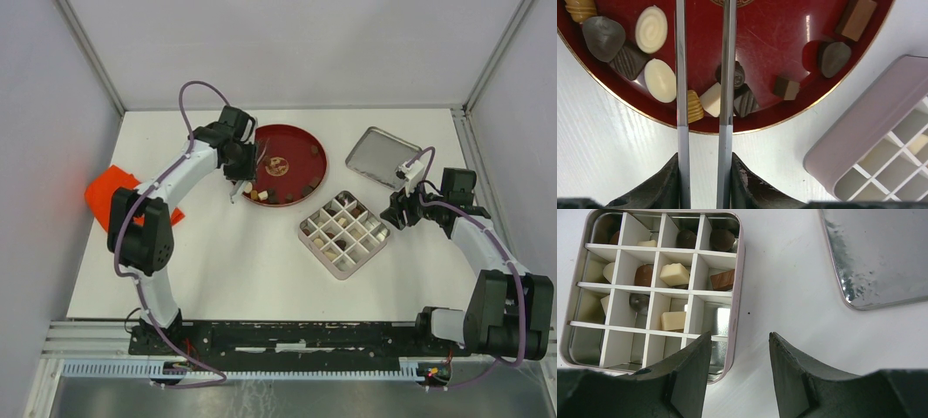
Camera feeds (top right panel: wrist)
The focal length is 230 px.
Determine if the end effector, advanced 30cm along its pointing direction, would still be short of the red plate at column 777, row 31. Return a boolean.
False
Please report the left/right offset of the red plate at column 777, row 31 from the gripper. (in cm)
7.0cm to the right
